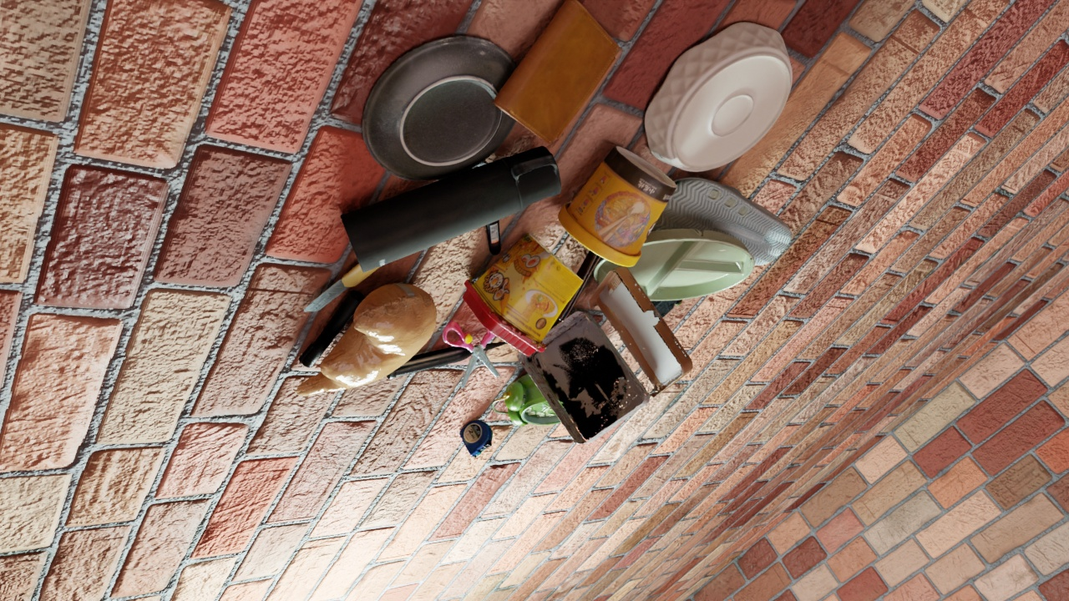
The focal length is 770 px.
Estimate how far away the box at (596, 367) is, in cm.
114.3
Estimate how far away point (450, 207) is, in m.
0.82
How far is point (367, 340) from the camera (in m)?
0.94
